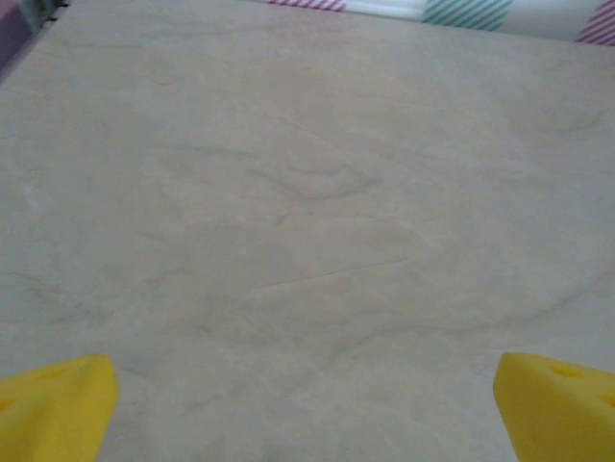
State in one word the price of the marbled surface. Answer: Unknown
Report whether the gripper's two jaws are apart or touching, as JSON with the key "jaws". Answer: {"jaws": "apart"}
Is the point at (390, 84) set back farther from the camera than the table located at (289, 192)? (Y/N) Answer: Y
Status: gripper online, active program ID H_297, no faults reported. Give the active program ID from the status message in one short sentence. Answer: The active program ID is H_297.
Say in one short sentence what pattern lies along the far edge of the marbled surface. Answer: Pink and teal diagonal stripes on white lie along the far edge of the marbled surface.
